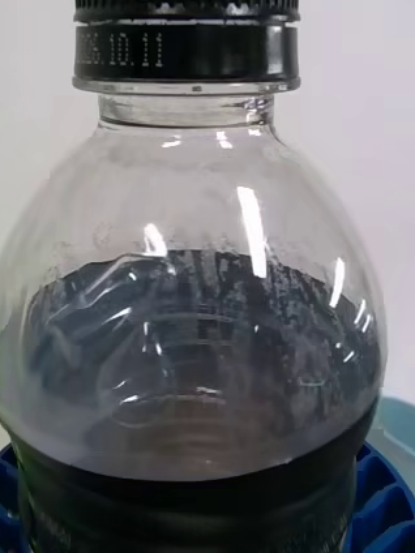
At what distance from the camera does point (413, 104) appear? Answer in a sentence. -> From the lens, point (413, 104) is about 563 mm away.
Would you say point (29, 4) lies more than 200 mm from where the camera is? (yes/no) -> yes
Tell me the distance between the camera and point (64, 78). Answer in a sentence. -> The scene depth at point (64, 78) is 375 mm.
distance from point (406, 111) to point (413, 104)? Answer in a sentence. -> The straight-line distance between point (406, 111) and point (413, 104) is 10 mm.
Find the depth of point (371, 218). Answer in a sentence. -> The estimated depth of point (371, 218) from the camera is 591 mm.
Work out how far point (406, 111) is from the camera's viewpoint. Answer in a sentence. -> The z-distance from the camera to point (406, 111) is 563 mm.
